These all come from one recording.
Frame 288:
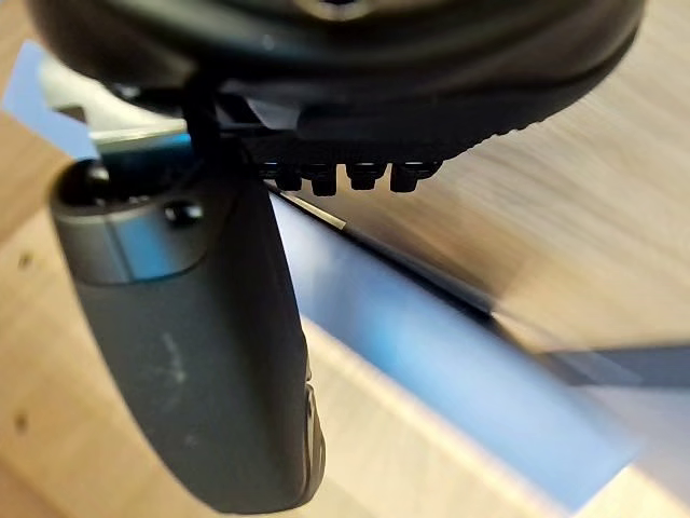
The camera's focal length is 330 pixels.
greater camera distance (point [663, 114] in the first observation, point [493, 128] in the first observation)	point [663, 114] in the first observation
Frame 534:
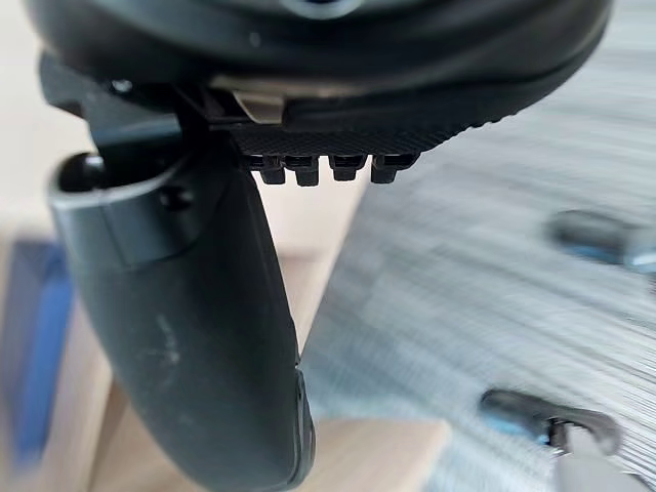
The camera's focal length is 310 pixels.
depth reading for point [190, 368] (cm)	6
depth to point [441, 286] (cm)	62
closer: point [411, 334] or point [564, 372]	point [564, 372]
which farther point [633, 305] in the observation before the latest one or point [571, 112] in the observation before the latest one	point [633, 305] in the observation before the latest one
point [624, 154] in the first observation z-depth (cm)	11
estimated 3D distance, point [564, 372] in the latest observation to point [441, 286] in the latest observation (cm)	24
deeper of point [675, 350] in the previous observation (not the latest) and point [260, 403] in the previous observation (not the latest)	point [675, 350] in the previous observation (not the latest)
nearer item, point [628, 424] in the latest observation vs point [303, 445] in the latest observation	point [303, 445] in the latest observation
